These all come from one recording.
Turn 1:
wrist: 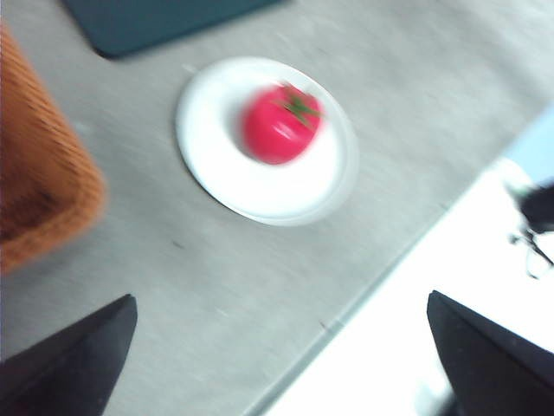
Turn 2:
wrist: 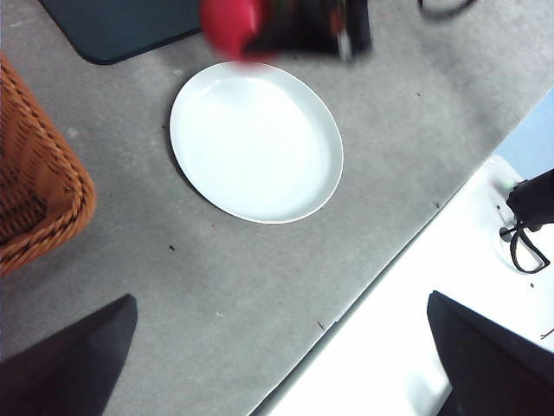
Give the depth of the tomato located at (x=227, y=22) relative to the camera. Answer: 28.5 cm
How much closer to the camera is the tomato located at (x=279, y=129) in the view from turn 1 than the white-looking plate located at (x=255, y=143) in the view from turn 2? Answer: 5.5 cm
